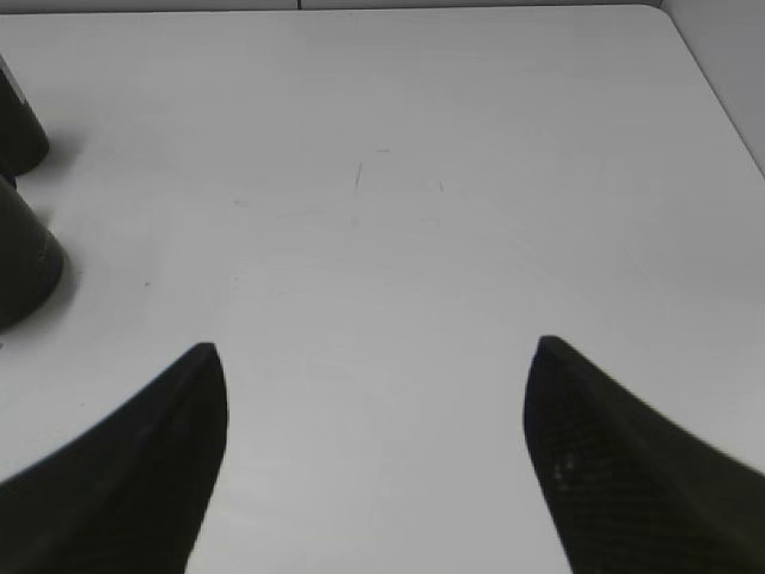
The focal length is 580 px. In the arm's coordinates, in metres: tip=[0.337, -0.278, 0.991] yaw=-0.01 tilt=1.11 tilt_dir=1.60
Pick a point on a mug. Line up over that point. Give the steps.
Mug: pixel (19, 263)
Going straight down, the gripper lands: below the image
Error right in the image ≈ -0.228 m
Error up in the image ≈ 0.176 m
Image right, in the arm's axes = (cos(yaw), sin(yaw)) = (cos(-0.01), sin(-0.01)) = (1.000, -0.010)
Image up, in the arm's axes = (-sin(yaw), cos(yaw)) = (0.010, 1.000)
Move = error right × image right + error up × image up = -0.228 × (1.000, -0.010) + 0.176 × (0.010, 1.000) = (-0.226, 0.178) m
Target = tip + move = (0.337, -0.278) + (-0.226, 0.178) = (0.111, -0.100) m
Distance to move = √((-0.226)² + 0.178²) = 0.288 m
Lined up before moving (within 0.02 m)? 0.288 ≥ 0.02, so no
